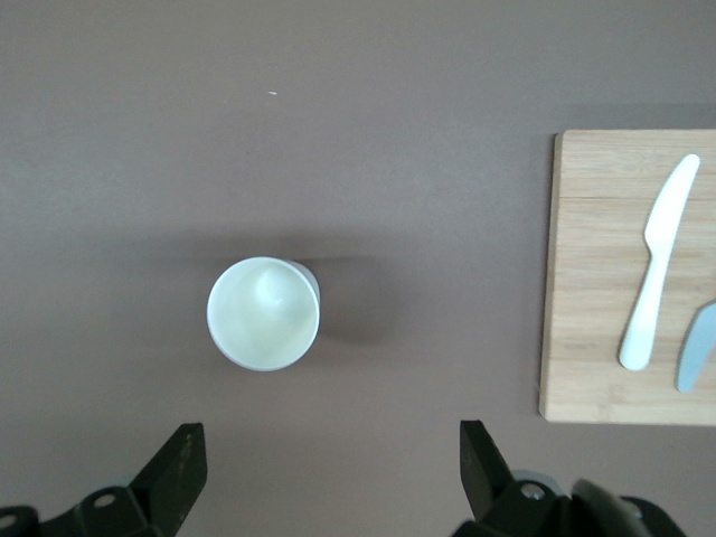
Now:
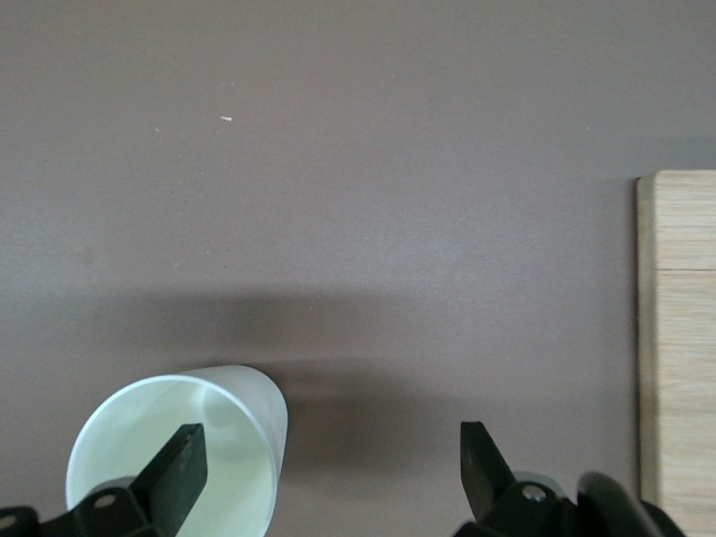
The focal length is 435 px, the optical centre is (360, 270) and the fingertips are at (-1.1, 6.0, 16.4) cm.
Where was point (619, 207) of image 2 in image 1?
[542, 154]
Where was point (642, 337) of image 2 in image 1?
[550, 242]
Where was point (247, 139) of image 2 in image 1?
[288, 107]
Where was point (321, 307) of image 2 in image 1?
[340, 223]
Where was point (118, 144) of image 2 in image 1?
[197, 112]
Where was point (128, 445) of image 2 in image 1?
[230, 306]
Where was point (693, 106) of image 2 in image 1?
[599, 81]
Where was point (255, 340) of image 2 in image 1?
[298, 245]
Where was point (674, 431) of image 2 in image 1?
[562, 300]
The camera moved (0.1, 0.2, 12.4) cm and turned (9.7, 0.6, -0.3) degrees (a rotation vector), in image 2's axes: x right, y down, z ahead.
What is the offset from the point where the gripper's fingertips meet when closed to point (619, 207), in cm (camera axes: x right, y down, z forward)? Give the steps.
Match in image 1: (542, 154)
Lens distortion: small
With the camera's turn undone = (542, 154) rotated by (-9.7, -0.6, 0.3) degrees = (532, 231)
Shift in x = 532 - 619 = -87 px
Pixels from centre = 532 - 360 = 172 px
Depth = (focal length * move right - pixels from centre * move ahead) / shift = (435 * 0.1 - 172 * 12.4) / (-87) = (43.5 - 2132.8) / (-87) = -2089.3 / (-87) = 24.0 cm
Right of the camera ≈ 14.5 cm
Down from the camera ≈ -3.5 cm
From the fingertips = (right, down, depth) - fingertips = (14.5, -3.5, 24.0) - (-1.1, 6.0, 16.4) = (15.6, -9.5, 7.6) cm
Between the fingers? no
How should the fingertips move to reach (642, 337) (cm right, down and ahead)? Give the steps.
Match in image 1: (550, 242)
Lens distortion: small
With the camera's turn undone = (550, 242) rotated by (-9.7, -0.6, 0.3) degrees = (545, 317)
Shift in x = 545 - 642 = -97 px
Pixels from centre = 545 - 360 = 185 px
Depth = (focal length * move right - pixels from centre * move ahead) / shift = (435 * 0.1 - 185 * 12.4) / (-97) = (43.5 - 2294) / (-97) = -2250.5 / (-97) = 23.2 cm
Right of the camera ≈ 15.3 cm
Down from the camera ≈ 3.6 cm
From the fingertips = (right, down, depth) - fingertips = (15.3, 3.6, 23.2) - (-1.1, 6.0, 16.4) = (16.4, -2.4, 6.8) cm
Between the fingers? no
